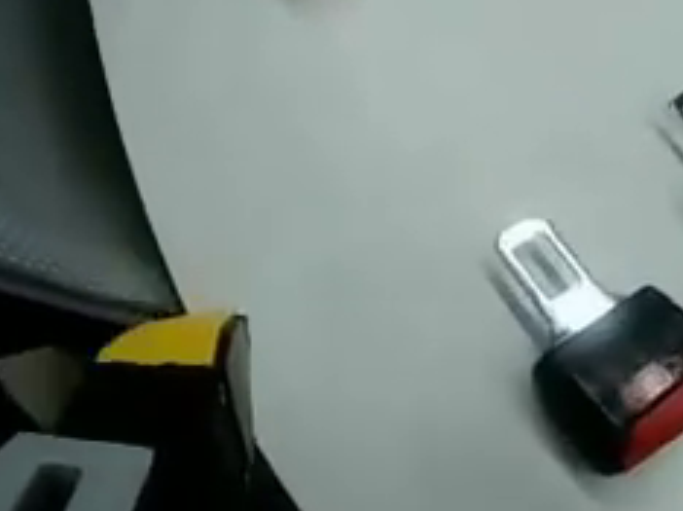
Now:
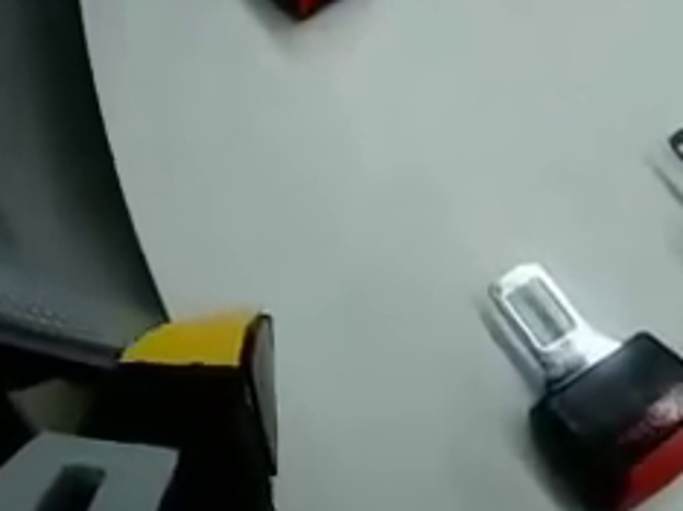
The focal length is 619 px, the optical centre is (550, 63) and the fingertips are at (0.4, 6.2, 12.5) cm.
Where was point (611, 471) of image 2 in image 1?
[615, 427]
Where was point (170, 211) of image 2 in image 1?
[174, 167]
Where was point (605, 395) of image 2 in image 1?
[609, 350]
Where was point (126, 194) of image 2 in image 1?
[128, 149]
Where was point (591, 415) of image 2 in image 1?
[596, 370]
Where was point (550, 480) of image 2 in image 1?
[553, 436]
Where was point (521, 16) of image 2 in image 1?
out of view
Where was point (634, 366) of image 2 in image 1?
[639, 320]
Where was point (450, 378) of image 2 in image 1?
[453, 333]
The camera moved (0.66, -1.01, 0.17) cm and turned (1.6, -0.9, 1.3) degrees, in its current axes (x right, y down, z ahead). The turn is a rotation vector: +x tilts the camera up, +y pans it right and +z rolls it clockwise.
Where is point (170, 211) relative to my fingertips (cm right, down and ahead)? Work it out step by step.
Match in image 1: (174, 167)
Lens distortion: too large to triangulate
Estimated depth: about 20.3 cm
Right of the camera: about -14.8 cm
Down from the camera: about 5.8 cm
Offset = (right, down, depth) - fingertips = (-14.8, 5.8, 20.3) - (0.4, 6.2, 12.5) = (-15.2, -0.4, 7.8) cm
Between the fingers? no
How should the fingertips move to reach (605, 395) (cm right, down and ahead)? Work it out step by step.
Match in image 1: (609, 350)
Lens distortion: too large to triangulate
Estimated depth: about 16.6 cm
Right of the camera: about 1.7 cm
Down from the camera: about 10.0 cm
Offset = (right, down, depth) - fingertips = (1.7, 10.0, 16.6) - (0.4, 6.2, 12.5) = (1.3, 3.8, 4.1) cm
Between the fingers? no
